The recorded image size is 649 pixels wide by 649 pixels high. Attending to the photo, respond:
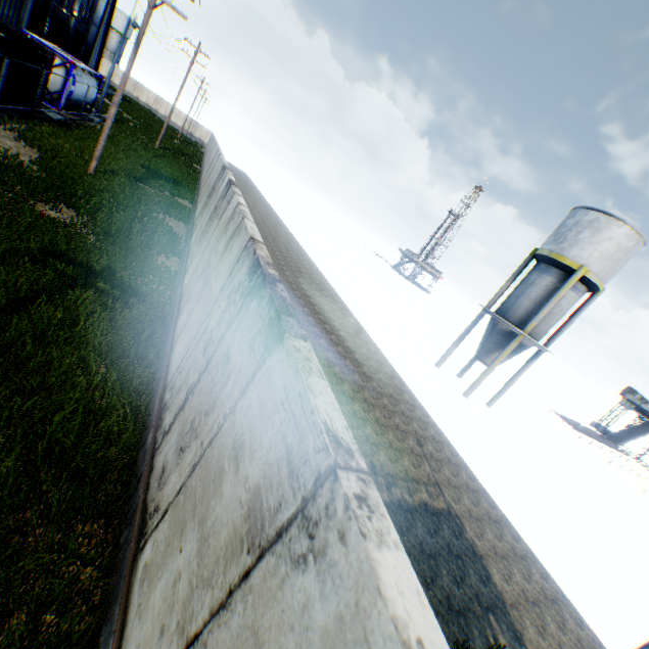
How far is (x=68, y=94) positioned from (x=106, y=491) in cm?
2734

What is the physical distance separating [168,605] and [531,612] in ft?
29.3

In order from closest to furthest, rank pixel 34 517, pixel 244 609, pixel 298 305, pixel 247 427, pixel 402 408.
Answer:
pixel 244 609 < pixel 247 427 < pixel 34 517 < pixel 402 408 < pixel 298 305

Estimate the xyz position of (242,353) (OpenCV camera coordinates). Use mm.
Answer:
(-748, 260, 2986)

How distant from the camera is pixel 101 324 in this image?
21.7ft

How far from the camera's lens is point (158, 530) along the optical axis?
9.91 feet

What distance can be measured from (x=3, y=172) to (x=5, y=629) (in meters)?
12.1

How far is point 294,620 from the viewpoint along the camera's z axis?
4.31ft

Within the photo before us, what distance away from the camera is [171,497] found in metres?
3.10

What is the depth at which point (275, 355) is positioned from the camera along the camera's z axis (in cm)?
240

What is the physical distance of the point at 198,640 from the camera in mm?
1820

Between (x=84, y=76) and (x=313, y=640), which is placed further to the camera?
(x=84, y=76)

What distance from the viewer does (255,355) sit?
273cm

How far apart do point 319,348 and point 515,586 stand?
899cm

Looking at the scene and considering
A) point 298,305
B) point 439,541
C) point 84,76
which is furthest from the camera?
point 84,76

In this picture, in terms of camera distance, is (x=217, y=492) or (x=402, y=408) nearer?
(x=217, y=492)

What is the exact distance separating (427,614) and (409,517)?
7.67 meters

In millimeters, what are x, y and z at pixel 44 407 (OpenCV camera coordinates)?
(-3890, 1147, 4545)

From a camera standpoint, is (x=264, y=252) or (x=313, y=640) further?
(x=264, y=252)

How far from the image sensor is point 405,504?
26.3 ft

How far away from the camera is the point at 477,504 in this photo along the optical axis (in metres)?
10.1

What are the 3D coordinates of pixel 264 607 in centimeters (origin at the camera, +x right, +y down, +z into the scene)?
(-28, 129, 149)

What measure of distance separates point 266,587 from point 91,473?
13.2ft
